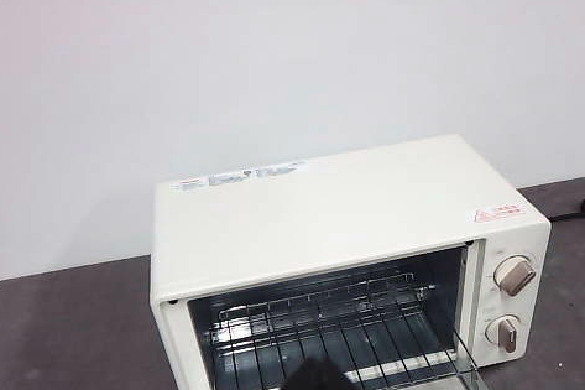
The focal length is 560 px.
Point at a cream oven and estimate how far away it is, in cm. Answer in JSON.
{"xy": [364, 249], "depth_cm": 48.5}
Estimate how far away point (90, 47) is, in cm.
69.0
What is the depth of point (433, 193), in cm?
55.4
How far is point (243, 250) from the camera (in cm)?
49.8
